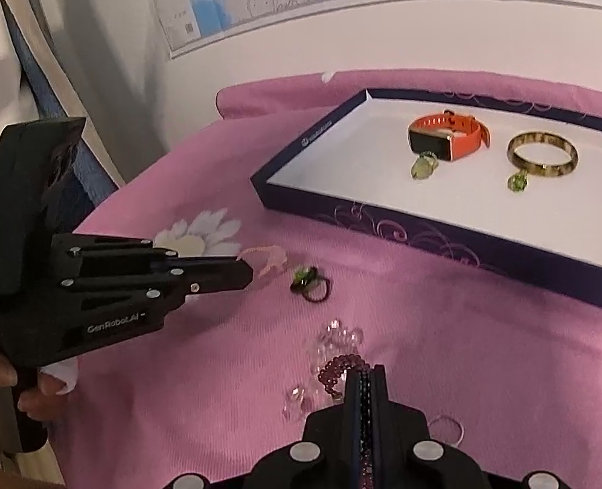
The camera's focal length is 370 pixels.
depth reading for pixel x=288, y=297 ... 23.9 centimeters
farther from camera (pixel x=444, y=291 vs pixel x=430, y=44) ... pixel x=430, y=44
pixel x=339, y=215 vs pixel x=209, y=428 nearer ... pixel x=209, y=428
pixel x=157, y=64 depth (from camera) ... 79.5 centimeters
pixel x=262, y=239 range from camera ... 29.8 centimeters
